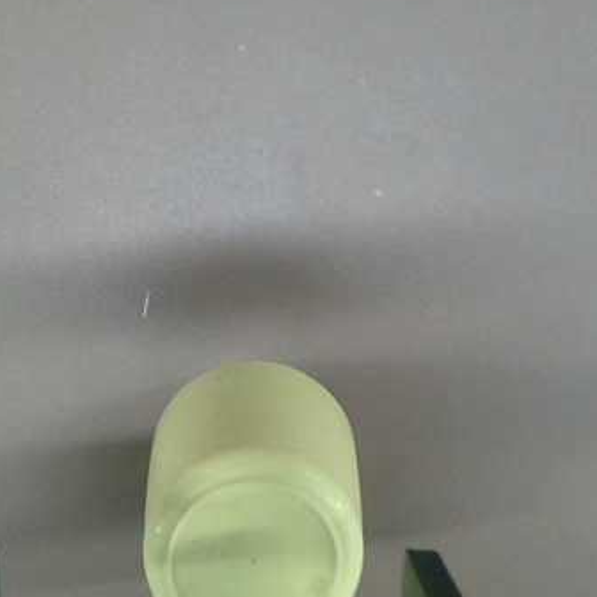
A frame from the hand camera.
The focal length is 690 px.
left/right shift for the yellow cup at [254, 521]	Right by 11 mm
